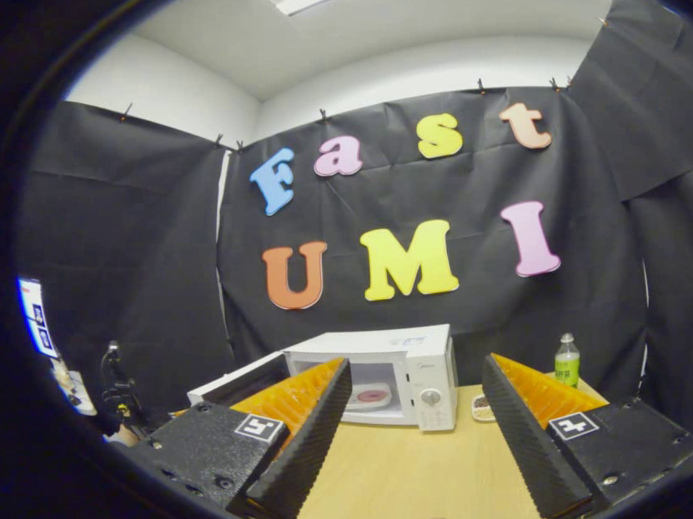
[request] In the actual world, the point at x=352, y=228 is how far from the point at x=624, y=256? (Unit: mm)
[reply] About 1161 millimeters.
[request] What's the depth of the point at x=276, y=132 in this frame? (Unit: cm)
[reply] About 137.2 centimeters.
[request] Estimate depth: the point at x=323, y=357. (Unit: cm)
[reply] About 62.8 centimeters.
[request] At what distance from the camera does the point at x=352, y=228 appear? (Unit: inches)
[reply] About 44.2 inches.
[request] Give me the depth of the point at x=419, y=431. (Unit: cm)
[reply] About 51.0 centimeters.
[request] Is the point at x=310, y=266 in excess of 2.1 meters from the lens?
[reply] No.
